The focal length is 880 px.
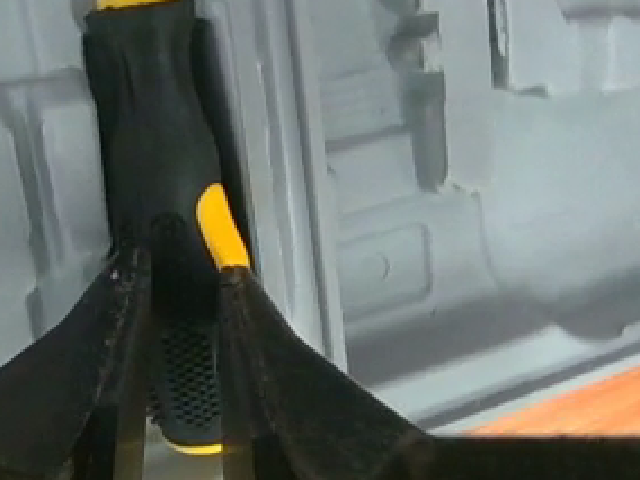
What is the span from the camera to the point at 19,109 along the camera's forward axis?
0.14 metres

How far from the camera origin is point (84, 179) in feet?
0.46

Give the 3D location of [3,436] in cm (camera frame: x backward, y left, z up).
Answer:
(-7.4, 2.7, -1.7)

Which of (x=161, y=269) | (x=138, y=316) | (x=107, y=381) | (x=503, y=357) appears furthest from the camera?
(x=503, y=357)

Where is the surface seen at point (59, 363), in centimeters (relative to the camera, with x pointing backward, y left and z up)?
(-9.5, 2.9, -1.4)

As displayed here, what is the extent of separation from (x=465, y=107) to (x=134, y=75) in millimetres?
69

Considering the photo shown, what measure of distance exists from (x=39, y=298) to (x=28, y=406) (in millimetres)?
69

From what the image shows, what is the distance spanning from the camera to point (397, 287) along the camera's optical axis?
0.610 feet

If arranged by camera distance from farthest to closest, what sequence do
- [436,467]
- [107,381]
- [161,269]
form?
[161,269] > [107,381] > [436,467]

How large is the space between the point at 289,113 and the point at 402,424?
0.08 meters

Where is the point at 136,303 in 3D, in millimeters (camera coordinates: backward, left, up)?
(-121, 26, -9)

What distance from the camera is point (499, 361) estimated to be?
0.20 metres

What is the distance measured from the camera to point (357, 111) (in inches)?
6.70

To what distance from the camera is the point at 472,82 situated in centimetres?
17.6

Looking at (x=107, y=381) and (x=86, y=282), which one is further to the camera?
(x=86, y=282)

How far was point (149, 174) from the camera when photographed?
0.14 metres

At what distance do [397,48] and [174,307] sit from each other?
6.7 cm

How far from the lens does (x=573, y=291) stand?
0.21 metres

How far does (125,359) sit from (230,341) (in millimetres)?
16

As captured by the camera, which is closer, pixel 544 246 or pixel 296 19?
pixel 296 19

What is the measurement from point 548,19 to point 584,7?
1.1cm

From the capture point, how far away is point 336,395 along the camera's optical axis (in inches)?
3.65

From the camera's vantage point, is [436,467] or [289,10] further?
[289,10]
